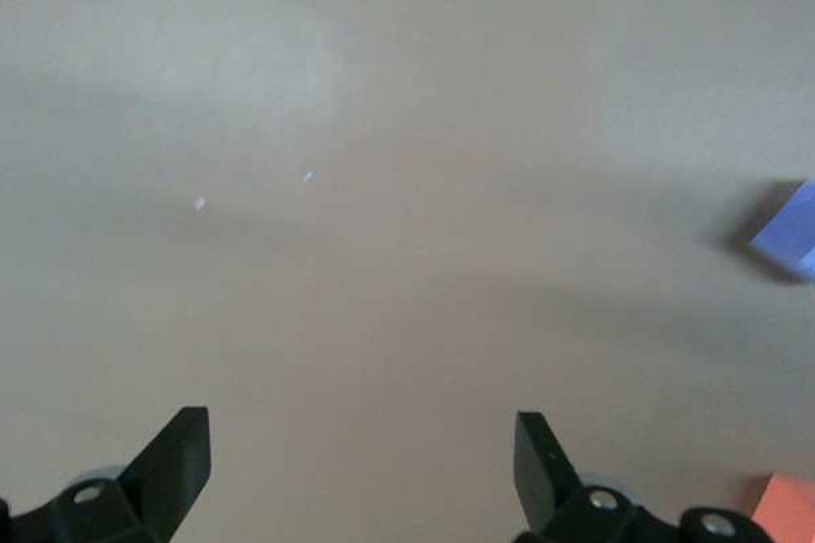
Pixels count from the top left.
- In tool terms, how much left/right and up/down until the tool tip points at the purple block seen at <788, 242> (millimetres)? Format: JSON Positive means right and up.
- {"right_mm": 303, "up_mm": 43}
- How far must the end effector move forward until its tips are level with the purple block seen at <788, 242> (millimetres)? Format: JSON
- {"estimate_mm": 225}
